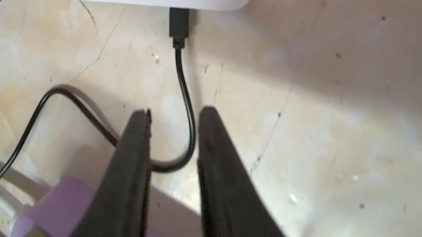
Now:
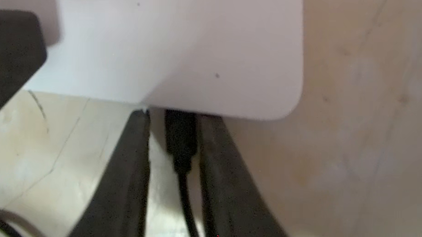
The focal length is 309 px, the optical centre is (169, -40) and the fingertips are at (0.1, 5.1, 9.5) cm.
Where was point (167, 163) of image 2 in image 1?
[169, 44]
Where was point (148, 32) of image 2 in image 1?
out of view
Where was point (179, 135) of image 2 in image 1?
[177, 24]
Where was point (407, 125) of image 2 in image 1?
[325, 21]
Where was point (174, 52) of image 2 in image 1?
out of view
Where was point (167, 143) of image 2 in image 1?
[169, 31]
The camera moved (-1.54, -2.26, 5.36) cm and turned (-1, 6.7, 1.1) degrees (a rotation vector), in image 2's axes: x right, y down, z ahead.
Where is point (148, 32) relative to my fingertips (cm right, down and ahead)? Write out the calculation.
Match in image 1: out of view, so can't triangulate
Depth ≈ 9.1 cm
Right of the camera = (x - centre x) · depth / focal length = (148 - 169) · 9.1 / 309 = -0.6 cm
Down from the camera = (y - centre y) · depth / focal length = (32 - (-40)) · 9.1 / 309 = 2.1 cm
Offset = (right, down, depth) - fingertips = (-0.6, 2.1, 9.1) - (0.1, 5.1, 9.5) = (-0.7, -3.0, -0.4) cm
Between the fingers? no
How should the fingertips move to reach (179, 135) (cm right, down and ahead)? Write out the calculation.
Match in image 1: (177, 24)
Lens distortion: small
Corrected for the turn = (177, 24) rotated by (1, -6.7, -1.1) degrees = (142, 19)
Parallax in y = 19 - 135 = -116 px
Pixels from centre = 19 - (-40) = 59 px
Depth = (focal length · move down - pixels from centre · move ahead) / parallax = (309 · (-2.26) - 59 · 5.36) / (-116) = (-698.34 - 316.24) / (-116) = -1014.58 / (-116) = 8.7 cm
Right of the camera ≈ 0.3 cm
Down from the camera ≈ 4.6 cm
Offset = (right, down, depth) - fingertips = (0.3, 4.6, 8.7) - (0.1, 5.1, 9.5) = (0.2, -0.5, -0.8) cm
Between the fingers? yes
